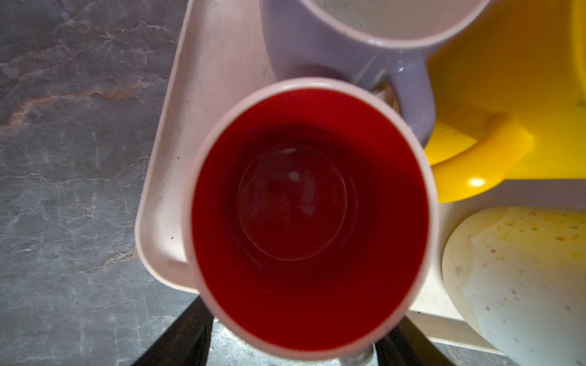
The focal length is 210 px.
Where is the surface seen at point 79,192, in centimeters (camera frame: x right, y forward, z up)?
(-14.2, 13.8, -0.7)

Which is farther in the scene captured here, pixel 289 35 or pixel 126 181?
pixel 126 181

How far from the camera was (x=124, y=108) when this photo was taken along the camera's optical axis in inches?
5.53

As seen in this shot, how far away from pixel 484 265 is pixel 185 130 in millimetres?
199

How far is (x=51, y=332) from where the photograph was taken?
13.6cm

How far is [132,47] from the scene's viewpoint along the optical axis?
0.141m

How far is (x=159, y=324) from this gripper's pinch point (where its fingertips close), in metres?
0.110

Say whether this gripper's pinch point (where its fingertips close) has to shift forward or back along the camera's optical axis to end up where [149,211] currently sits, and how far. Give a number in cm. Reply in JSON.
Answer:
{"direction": "forward", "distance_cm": 3.8}

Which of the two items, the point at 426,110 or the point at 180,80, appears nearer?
the point at 426,110

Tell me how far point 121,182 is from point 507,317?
23.6cm

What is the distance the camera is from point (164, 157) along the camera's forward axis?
13.5cm

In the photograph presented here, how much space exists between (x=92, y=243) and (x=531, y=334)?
24.9 centimetres

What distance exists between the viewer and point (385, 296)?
0.066 m

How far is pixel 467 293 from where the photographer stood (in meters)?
0.126

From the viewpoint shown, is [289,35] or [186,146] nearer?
[289,35]

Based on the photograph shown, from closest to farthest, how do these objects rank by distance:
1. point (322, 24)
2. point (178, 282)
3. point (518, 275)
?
point (322, 24)
point (518, 275)
point (178, 282)

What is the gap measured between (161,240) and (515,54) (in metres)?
0.190

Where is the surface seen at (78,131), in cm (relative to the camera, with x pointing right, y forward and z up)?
(-14.2, 13.8, 3.2)

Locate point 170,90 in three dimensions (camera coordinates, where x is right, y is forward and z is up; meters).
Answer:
(-0.076, 0.130, 0.054)

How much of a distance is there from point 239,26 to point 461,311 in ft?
0.776

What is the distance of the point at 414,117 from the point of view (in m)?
0.079

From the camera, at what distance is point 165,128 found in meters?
0.132

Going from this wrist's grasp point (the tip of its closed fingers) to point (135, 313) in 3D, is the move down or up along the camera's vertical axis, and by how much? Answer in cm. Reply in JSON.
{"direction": "down", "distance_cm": 3.3}

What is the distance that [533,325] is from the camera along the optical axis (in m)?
0.093

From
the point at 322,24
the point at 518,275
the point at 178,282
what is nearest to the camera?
the point at 322,24

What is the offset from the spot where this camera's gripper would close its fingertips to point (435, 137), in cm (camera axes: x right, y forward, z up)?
(7.6, 1.3, 7.2)

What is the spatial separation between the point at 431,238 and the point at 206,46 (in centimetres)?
16.4
